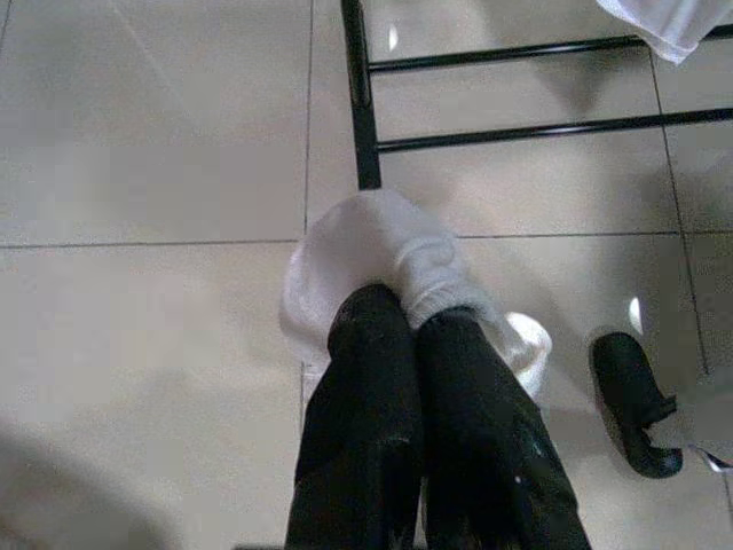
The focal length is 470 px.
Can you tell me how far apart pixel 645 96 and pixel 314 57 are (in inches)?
21.47

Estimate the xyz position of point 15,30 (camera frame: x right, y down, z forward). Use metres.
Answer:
(-0.670, -0.461, 0.872)

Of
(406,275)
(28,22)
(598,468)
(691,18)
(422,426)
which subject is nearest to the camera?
(422,426)

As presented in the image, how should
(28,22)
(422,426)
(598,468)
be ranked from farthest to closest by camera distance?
1. (28,22)
2. (598,468)
3. (422,426)

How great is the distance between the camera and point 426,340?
2.87 inches

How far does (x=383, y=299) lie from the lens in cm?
7.7

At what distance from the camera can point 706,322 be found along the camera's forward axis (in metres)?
0.66

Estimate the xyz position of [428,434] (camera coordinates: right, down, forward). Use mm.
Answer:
(8, 23, 65)

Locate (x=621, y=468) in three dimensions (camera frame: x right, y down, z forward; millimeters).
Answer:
(343, 264, 624)

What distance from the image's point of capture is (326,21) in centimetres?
79.8

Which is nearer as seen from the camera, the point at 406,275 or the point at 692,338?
the point at 406,275

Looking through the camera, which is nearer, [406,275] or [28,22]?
[406,275]

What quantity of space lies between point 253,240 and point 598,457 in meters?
0.59

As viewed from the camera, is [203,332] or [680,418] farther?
[203,332]

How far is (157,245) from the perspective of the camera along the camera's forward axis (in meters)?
0.75

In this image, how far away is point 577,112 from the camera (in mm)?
738

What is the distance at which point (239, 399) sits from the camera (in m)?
0.69

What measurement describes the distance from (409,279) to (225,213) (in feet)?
2.34

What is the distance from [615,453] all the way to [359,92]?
66.0 cm

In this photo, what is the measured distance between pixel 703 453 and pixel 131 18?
3.634 ft

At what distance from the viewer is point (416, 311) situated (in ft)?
0.26

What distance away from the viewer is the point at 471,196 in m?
0.72

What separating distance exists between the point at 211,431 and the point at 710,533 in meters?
0.69
